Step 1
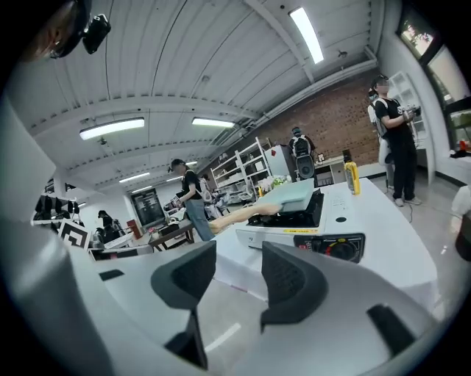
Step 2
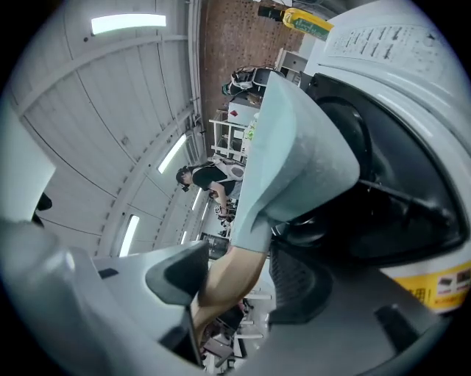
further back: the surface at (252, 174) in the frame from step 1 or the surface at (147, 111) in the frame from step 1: the surface at (252, 174) in the frame from step 1
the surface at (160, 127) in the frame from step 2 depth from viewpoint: 6.9 feet
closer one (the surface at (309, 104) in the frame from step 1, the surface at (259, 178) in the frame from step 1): the surface at (309, 104) in the frame from step 1
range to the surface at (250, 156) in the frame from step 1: 11.7 feet
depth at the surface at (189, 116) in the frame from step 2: 9.3 feet
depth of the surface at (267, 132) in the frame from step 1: 11.1 feet
